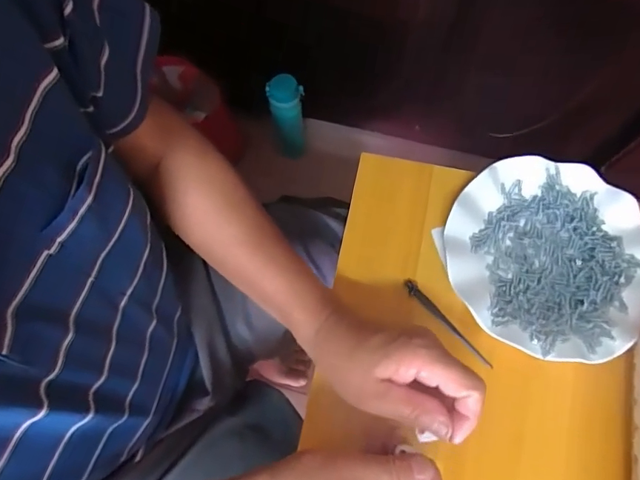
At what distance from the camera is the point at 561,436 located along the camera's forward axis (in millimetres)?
398

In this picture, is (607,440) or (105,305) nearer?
(105,305)

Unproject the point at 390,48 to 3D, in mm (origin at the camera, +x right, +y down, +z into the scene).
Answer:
(133, -361, 849)

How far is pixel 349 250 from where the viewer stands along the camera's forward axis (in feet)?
1.669

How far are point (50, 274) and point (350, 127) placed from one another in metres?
0.846

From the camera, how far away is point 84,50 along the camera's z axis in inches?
10.88

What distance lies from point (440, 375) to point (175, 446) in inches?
11.39

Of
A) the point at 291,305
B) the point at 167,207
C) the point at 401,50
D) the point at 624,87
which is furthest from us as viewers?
the point at 401,50

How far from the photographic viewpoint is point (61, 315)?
272 millimetres

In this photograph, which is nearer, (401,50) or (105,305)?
(105,305)

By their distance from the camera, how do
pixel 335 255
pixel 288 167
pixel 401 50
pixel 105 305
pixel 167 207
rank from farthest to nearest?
pixel 288 167 → pixel 401 50 → pixel 335 255 → pixel 167 207 → pixel 105 305

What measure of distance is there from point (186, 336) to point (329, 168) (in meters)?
0.703

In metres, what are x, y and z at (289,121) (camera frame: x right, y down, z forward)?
(-0.062, -0.236, 0.885)

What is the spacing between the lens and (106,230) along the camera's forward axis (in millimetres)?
295

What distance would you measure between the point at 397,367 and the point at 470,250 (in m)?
0.158

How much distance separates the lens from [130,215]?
0.321 metres

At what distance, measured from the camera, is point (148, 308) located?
36.6 centimetres

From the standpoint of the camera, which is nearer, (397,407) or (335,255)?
(397,407)

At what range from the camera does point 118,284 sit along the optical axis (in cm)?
32.1

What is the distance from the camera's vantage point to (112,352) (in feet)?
1.064

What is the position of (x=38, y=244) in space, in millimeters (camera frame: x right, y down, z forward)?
(-159, 2, 247)

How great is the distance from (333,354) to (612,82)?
2.302ft

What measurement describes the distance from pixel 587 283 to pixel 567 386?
0.094 m
